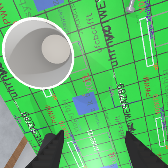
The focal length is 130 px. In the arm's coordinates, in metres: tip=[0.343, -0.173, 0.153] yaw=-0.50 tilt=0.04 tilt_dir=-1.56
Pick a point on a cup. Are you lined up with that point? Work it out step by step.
Cup: pixel (38, 53)
Spot straight below the gripper: (90, 87)
Error right in the image ≈ -0.097 m
Error up in the image ≈ 0.072 m
Image right, in the arm's axes = (cos(yaw), sin(yaw)) = (cos(-0.50), sin(-0.50)) = (0.878, -0.479)
Image up, in the arm's axes = (-sin(yaw), cos(yaw)) = (0.479, 0.878)
Move = error right × image right + error up × image up = -0.097 × (0.878, -0.479) + 0.072 × (0.479, 0.878) = (-0.051, 0.110) m
Goal = tip + move = (0.343, -0.173) + (-0.051, 0.110) = (0.292, -0.063) m
Distance to move = √((-0.051)² + 0.110²) = 0.121 m
Lined up (within 0.02 m)? 0.121 ≥ 0.02, so no
